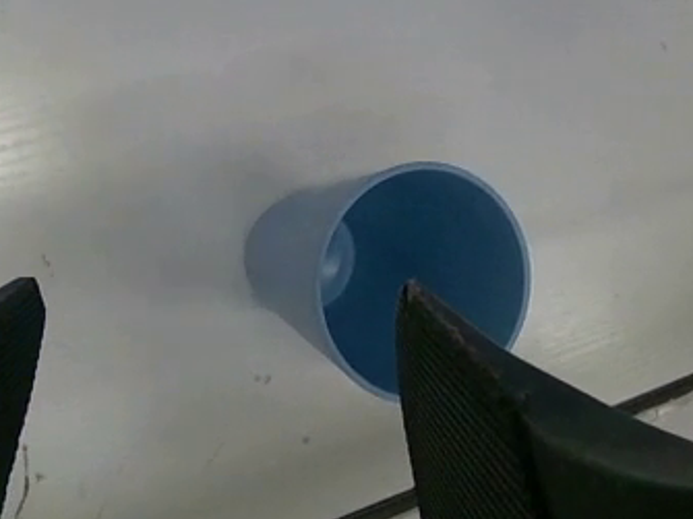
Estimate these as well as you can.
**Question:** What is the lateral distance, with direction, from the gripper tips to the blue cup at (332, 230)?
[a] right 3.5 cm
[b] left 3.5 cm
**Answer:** a

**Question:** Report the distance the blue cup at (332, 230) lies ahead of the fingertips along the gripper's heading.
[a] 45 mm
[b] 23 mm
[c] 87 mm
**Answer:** c

